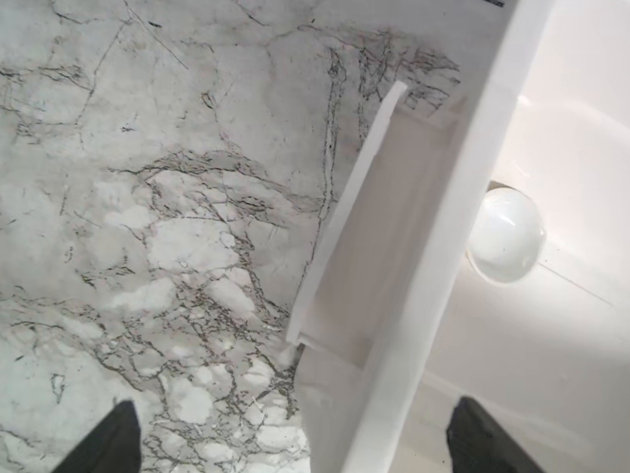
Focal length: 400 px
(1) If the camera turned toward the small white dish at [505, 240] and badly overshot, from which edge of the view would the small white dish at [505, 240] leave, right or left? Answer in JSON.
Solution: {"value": "left"}
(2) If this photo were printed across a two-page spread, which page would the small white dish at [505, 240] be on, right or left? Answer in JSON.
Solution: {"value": "right"}
